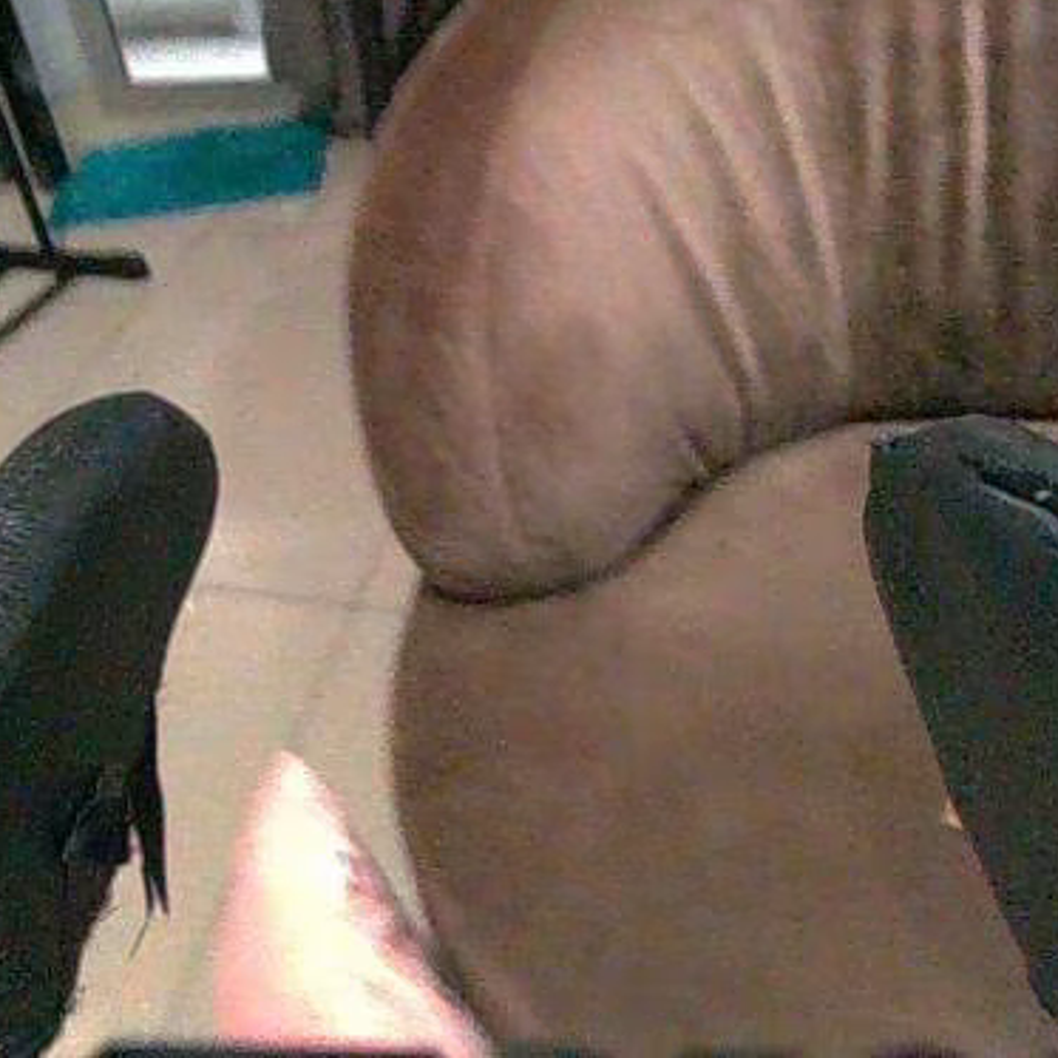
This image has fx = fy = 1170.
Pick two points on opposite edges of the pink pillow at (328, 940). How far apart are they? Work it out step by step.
Real size: about 10.9 cm
Edge pixels: (219, 1010), (394, 899)
Size in pixels = sqrt((394 - 219)^2 + (1010 - 899)^2) = 207 px
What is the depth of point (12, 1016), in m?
0.066
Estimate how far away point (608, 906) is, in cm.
50.9
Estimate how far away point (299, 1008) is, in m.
0.543
